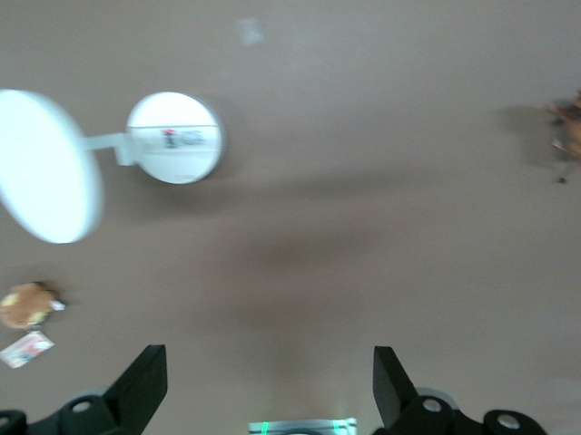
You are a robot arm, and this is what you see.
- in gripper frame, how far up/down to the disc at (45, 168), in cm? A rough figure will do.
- Up by 9 cm
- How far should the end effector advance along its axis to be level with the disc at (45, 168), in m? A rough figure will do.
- ~0.10 m
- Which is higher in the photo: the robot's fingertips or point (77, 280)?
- Point (77, 280)
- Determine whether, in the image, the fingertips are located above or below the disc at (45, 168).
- Below
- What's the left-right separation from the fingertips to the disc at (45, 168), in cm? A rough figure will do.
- Left by 18 cm
